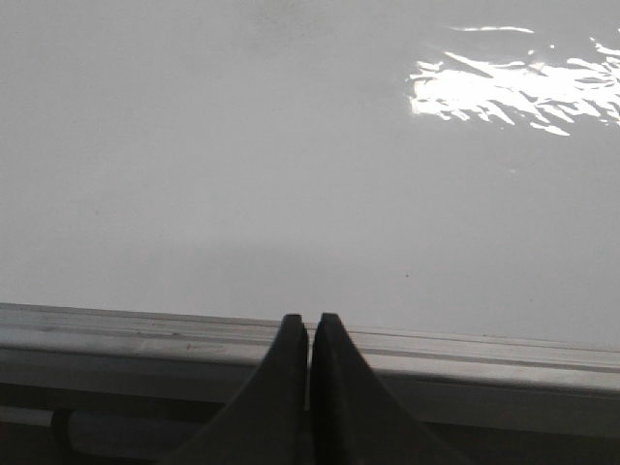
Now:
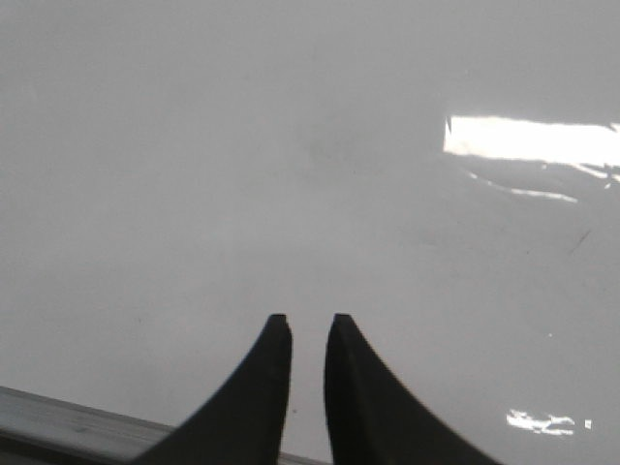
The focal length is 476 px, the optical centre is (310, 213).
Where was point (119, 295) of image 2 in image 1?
[69, 183]
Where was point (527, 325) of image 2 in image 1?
[494, 152]
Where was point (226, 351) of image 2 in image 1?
[190, 223]
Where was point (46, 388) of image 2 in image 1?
[4, 287]
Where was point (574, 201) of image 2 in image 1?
[530, 25]
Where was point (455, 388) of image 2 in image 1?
[429, 224]
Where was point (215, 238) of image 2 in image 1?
[164, 113]
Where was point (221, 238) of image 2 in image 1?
[171, 112]
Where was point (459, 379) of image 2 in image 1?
[431, 214]
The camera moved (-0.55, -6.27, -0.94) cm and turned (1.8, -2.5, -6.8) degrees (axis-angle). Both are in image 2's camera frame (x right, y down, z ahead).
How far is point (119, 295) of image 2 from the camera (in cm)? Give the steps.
In image 1: (69, 183)
Lens distortion: small
Without the rotation = (69, 183) rotated by (-1.8, 2.5, 6.8) degrees = (99, 172)
Disparity in y = 172 - 295 = -123 px
Pixels from centre = 172 - 213 = -41 px
Depth = (focal length · move down - pixels from centre · move ahead) / disparity = (476 · (-6.27) - (-41) · (-0.94)) / (-123) = (-2984.52 - 38.54) / (-123) = -3023.06 / (-123) = 24.6 cm
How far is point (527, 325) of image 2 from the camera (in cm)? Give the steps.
In image 1: (494, 152)
Lens distortion: small
Without the rotation = (494, 152) rotated by (-1.8, 2.5, 6.8) degrees = (523, 190)
Disparity in y = 190 - 325 = -135 px
Pixels from centre = 190 - 213 = -23 px
Depth = (focal length · move down - pixels from centre · move ahead) / disparity = (476 · (-6.27) - (-23) · (-0.94)) / (-135) = (-2984.52 - 21.62) / (-135) = -3006.14 / (-135) = 22.3 cm
